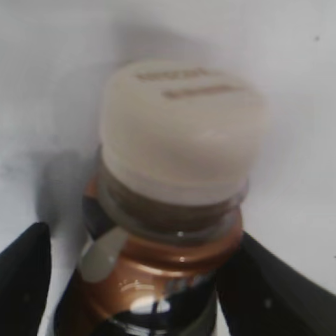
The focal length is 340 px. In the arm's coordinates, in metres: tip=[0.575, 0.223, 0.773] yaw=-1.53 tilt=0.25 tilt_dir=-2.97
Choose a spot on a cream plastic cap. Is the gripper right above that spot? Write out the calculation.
Cream plastic cap: pixel (181, 133)
Where the gripper would land: (132, 224)
Offset right in the picture ~ 0.011 m
Offset up in the picture ~ 0.051 m
Picture right, in the arm's axes = (cos(yaw), sin(yaw)) = (cos(-1.53), sin(-1.53)) = (0.041, -0.999)
Picture up, in the arm's axes = (-sin(yaw), cos(yaw)) = (0.999, 0.041)
Move = offset right * picture right + offset up * picture up = 0.011 * (0.041, -0.999) + 0.051 * (0.999, 0.041) = (0.051, -0.009) m
New position = tip + move = (0.575, 0.223) + (0.051, -0.009) = (0.626, 0.214) m
Length of the move = sqrt(0.051**2 + (-0.009)**2) = 0.052 m
Lined up (within 0.02 m)? 0.052 >= 0.02, so no
